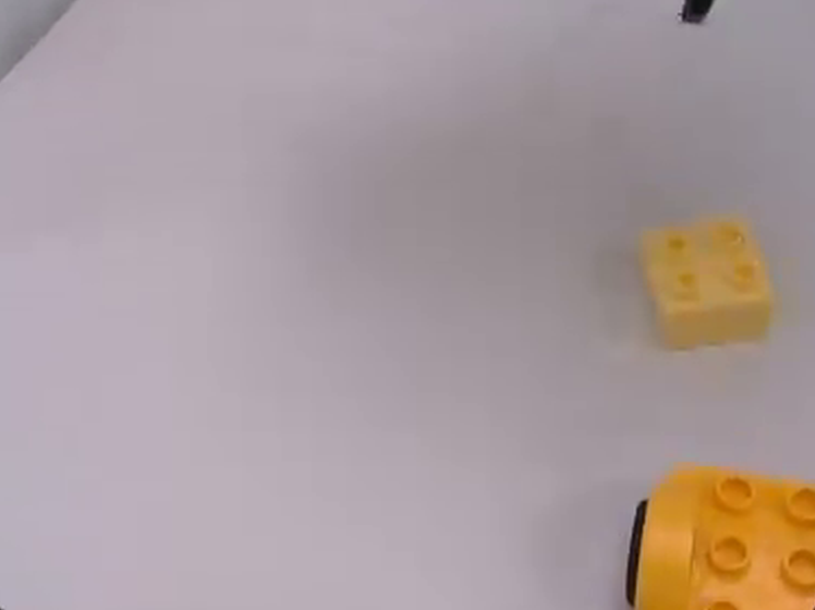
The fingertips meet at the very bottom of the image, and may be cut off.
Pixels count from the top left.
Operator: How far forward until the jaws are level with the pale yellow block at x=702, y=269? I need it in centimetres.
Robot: 17.0 centimetres
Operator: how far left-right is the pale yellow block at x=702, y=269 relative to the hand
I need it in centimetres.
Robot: 9.3 centimetres right
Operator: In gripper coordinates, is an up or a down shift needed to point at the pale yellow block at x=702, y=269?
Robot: down
